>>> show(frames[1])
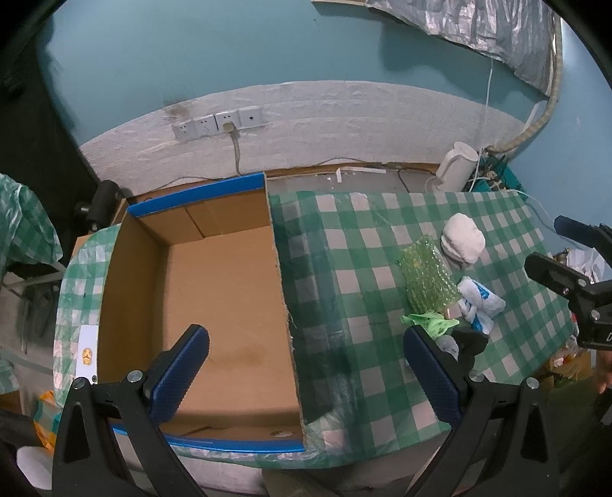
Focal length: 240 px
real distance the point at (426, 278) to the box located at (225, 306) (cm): 28.3
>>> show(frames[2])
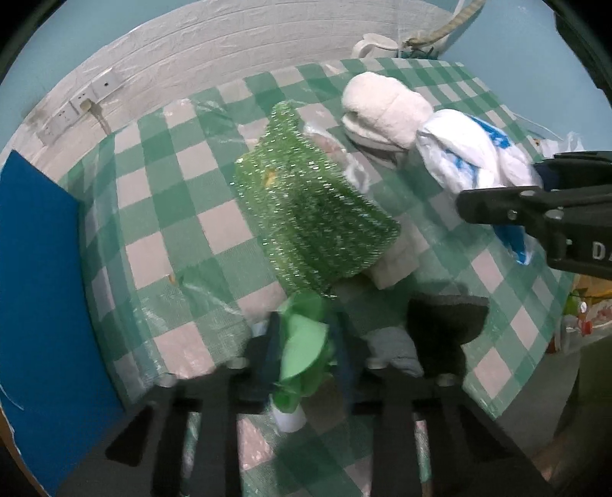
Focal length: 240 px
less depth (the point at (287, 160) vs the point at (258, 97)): point at (287, 160)
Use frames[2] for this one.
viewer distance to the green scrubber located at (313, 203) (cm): 12.0
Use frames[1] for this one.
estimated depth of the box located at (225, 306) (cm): 31.4
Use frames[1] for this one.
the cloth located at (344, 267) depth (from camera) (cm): 32.5
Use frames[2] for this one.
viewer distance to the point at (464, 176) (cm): 9.9
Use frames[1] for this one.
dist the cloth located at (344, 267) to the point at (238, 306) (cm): 15.7
